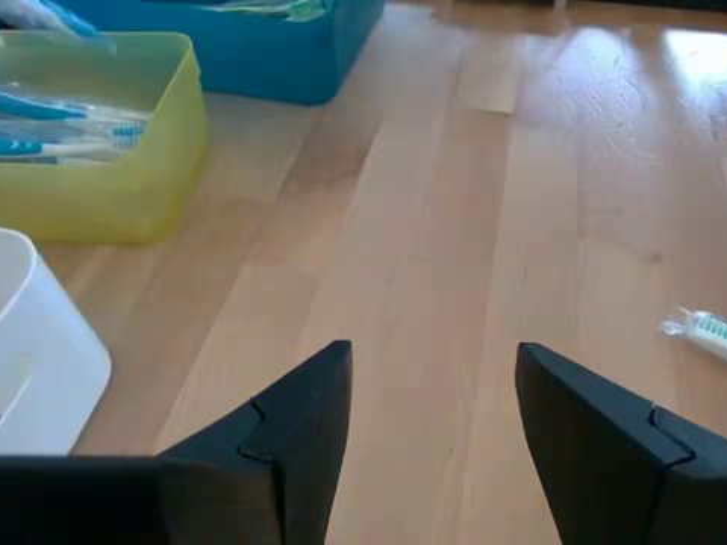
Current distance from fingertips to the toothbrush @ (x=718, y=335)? 20.4 cm.
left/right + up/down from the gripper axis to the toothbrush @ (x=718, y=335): Right: 15.4 cm, down: 5.4 cm.
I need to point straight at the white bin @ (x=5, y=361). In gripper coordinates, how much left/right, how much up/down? Left: 14.8 cm, down: 3.3 cm.
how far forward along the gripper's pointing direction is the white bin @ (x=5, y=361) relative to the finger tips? 5.7 cm.
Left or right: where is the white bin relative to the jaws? Left.
